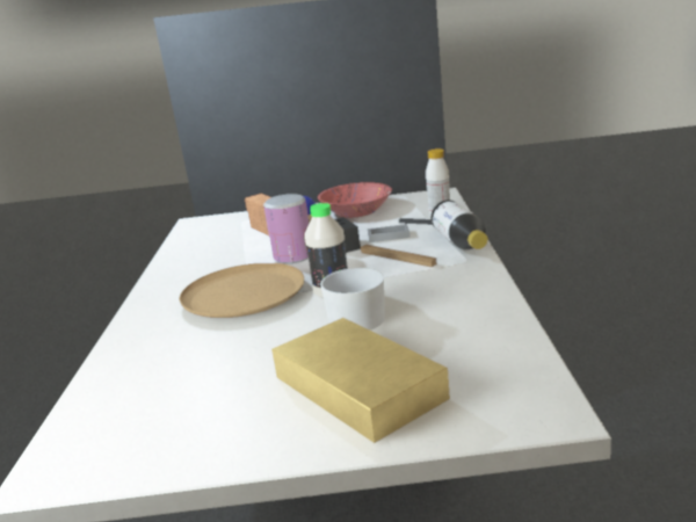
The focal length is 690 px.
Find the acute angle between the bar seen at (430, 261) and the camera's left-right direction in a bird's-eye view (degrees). 41°
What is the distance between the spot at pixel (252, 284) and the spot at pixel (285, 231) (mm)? 118 millimetres
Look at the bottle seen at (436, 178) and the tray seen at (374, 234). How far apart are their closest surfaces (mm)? 82 millimetres
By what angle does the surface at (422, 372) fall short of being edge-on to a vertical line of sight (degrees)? 89°
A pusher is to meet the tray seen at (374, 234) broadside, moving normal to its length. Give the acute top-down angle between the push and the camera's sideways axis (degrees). 90°
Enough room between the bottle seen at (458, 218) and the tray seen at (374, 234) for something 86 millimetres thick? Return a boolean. false
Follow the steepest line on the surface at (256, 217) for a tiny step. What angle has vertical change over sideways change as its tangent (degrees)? 90°
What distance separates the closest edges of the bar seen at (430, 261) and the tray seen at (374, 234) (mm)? 40 millimetres
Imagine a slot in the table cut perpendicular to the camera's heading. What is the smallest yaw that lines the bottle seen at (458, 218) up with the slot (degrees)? 77°
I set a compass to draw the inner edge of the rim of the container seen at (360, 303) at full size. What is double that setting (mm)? 86 millimetres
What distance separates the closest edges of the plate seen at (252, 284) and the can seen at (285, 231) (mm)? 32 millimetres
